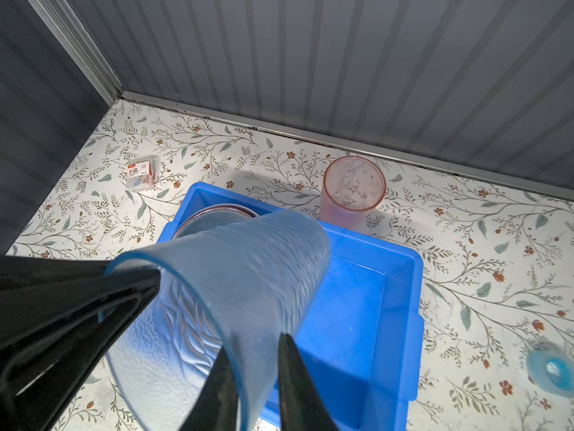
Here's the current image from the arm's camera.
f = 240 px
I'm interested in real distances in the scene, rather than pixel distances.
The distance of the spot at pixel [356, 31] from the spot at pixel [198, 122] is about 375 mm.
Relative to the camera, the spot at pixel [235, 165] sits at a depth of 519 mm.
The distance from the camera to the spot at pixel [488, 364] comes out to 393 mm.
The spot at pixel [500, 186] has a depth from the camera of 505 mm.
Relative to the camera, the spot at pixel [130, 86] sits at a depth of 618 mm.
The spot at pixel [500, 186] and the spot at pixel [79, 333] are 645 mm apart.
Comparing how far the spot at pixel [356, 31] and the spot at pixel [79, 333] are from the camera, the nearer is the spot at pixel [79, 333].
